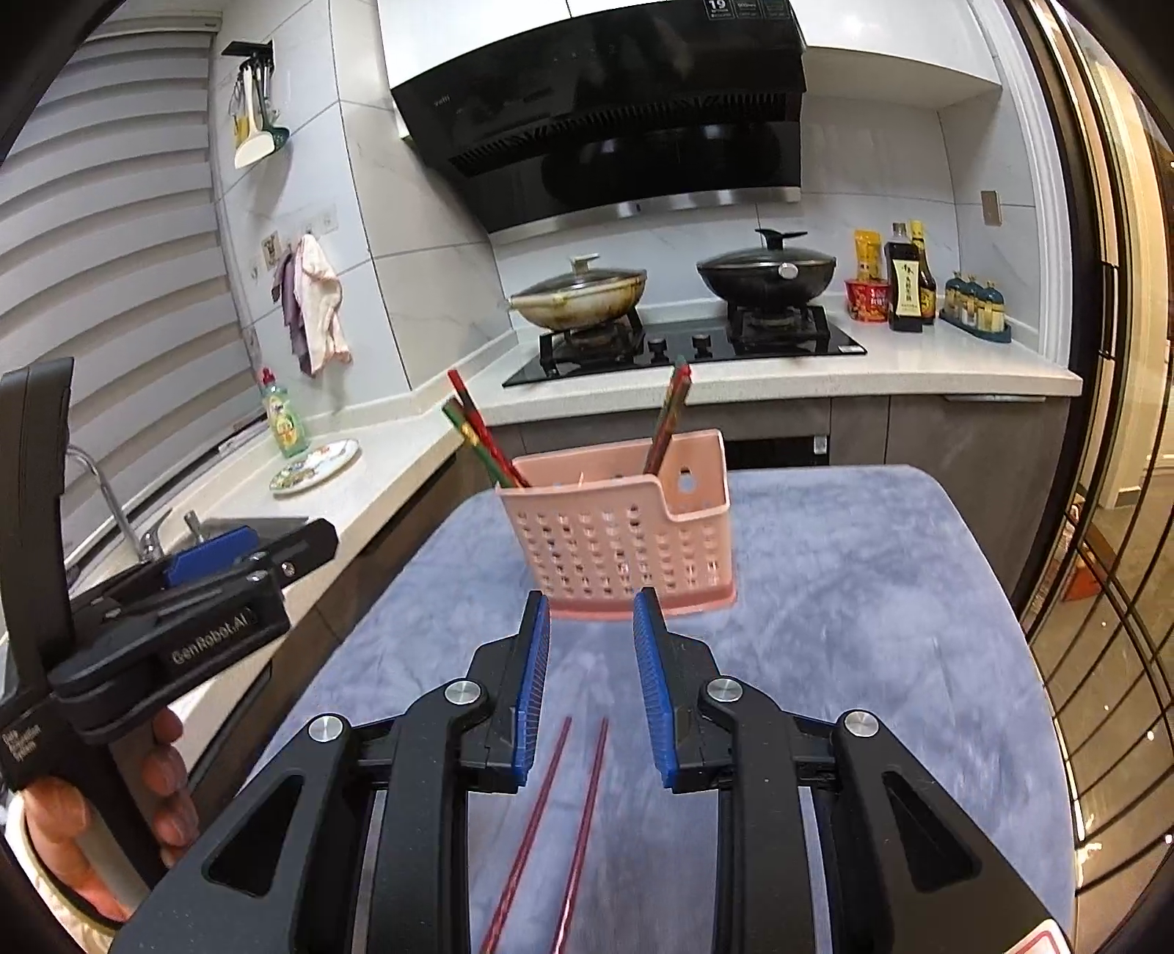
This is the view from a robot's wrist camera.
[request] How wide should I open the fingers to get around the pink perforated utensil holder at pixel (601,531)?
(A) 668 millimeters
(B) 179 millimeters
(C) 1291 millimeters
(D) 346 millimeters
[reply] B
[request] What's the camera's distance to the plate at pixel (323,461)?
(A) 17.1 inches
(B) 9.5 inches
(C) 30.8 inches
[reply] C
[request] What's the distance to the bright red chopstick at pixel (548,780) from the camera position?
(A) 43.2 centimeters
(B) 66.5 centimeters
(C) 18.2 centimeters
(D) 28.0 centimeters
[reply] D
